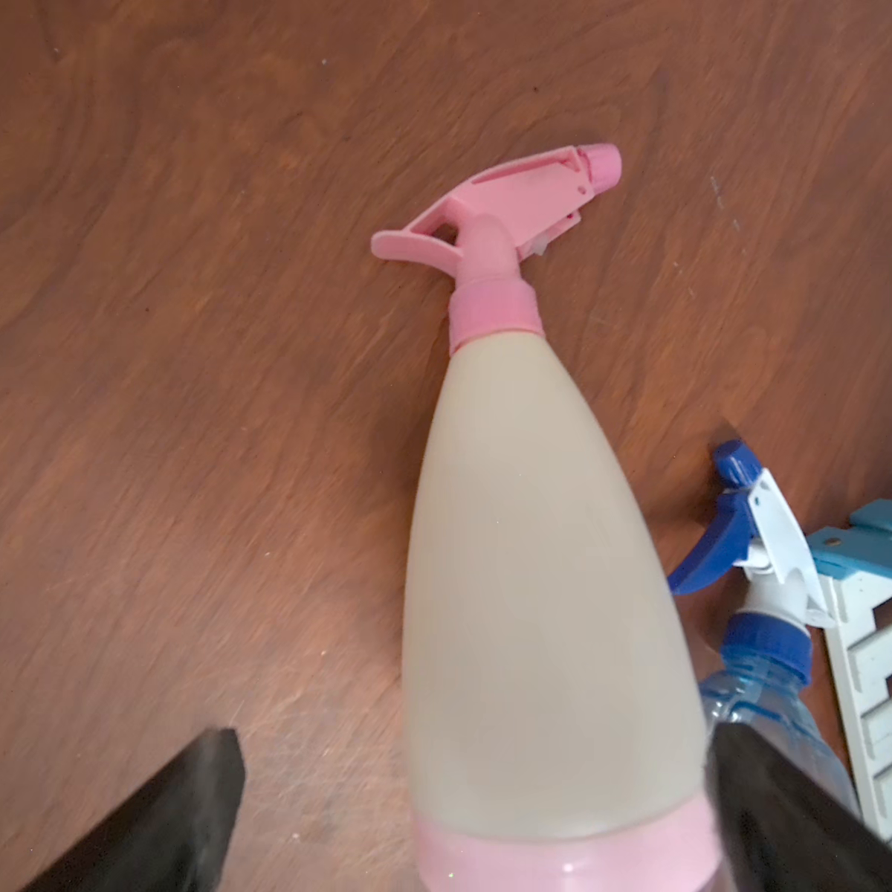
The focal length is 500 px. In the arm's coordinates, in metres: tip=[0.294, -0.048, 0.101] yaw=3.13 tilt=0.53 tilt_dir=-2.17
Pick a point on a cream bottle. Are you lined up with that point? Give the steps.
Cream bottle: at (548, 618)
Where the gripper would land: (454, 695)
Offset right in the image ≈ 0.022 m
Offset up in the image ≈ 0.015 m
Image right, in the arm's axes = (cos(yaw), sin(yaw)) = (cos(3.13), sin(3.13)) = (-1.000, 0.012)
Image up, in the arm's axes = (-sin(yaw), cos(yaw)) = (-0.012, -1.000)
Move = offset right × image right + offset up × image up = 0.022 × (-1.000, 0.012) + 0.015 × (-0.012, -1.000) = (-0.022, -0.015) m
Goal = tip + move = (0.294, -0.048) + (-0.022, -0.015) = (0.272, -0.063) m
Length of the move = √((-0.022)² + (-0.015)²) = 0.027 m
Lined up (within 0.02 m)? 0.027 ≥ 0.02, so no
